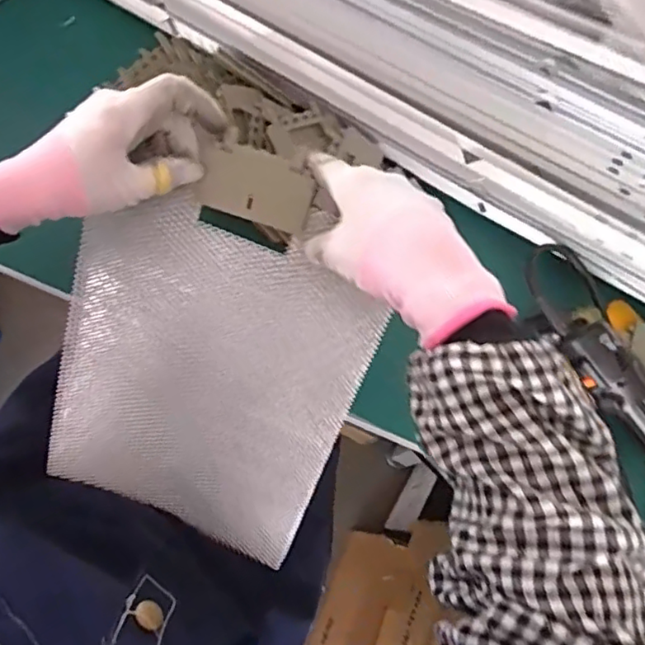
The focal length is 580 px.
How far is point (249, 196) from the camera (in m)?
0.426
